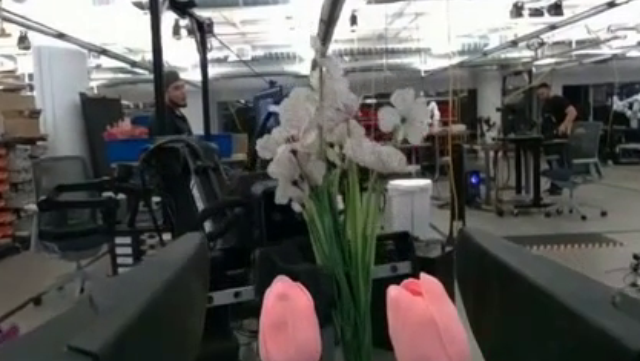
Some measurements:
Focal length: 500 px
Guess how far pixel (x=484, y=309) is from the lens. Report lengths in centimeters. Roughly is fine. 10cm
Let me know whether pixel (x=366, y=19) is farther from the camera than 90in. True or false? true
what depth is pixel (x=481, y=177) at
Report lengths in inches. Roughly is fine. 222in
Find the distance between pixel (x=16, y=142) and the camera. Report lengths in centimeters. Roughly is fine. 459cm
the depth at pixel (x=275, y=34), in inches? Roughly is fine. 207in
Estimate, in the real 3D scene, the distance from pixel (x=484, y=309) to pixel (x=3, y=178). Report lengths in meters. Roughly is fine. 5.45m
